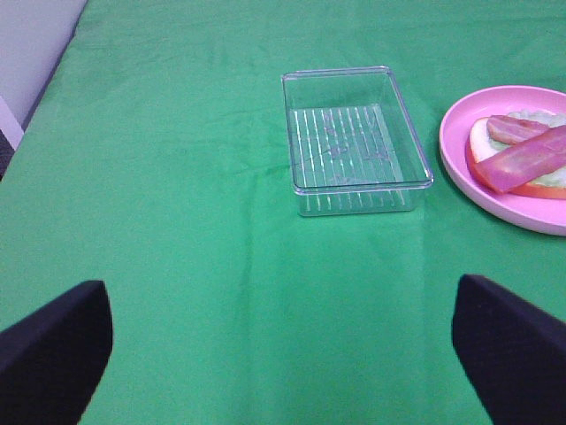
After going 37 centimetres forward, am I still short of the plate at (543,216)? No.
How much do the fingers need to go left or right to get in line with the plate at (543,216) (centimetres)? Right: 26.4 centimetres.
